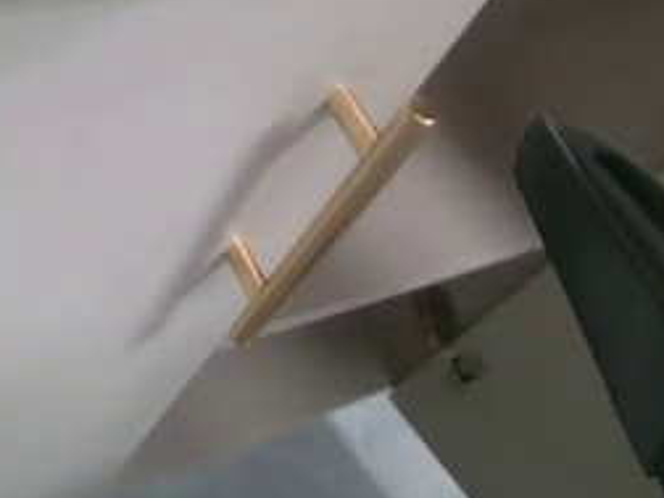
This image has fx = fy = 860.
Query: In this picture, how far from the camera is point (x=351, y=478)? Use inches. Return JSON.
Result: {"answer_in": 40.8}
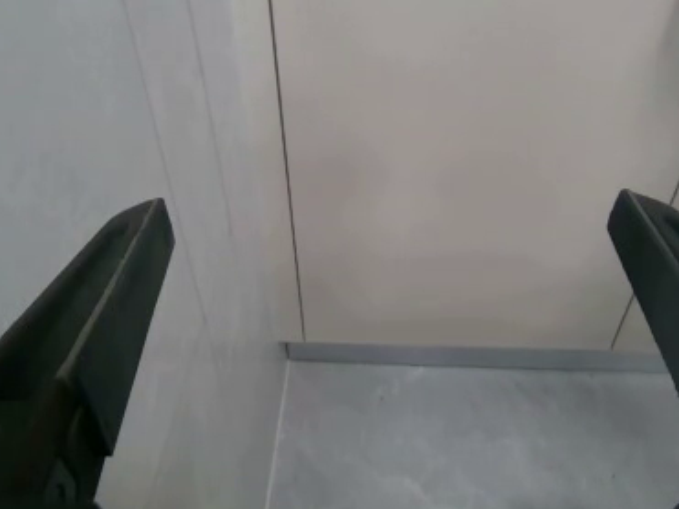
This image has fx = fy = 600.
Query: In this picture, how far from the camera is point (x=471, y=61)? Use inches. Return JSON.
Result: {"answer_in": 20.9}
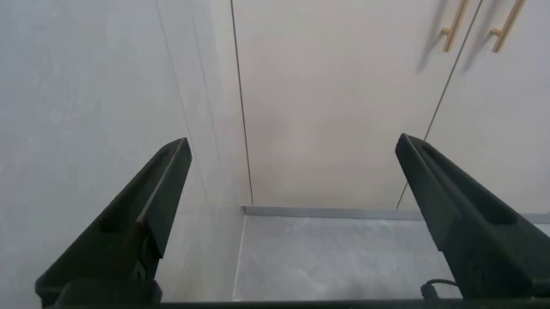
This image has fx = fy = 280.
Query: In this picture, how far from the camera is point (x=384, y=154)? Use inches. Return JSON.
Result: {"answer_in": 25.9}
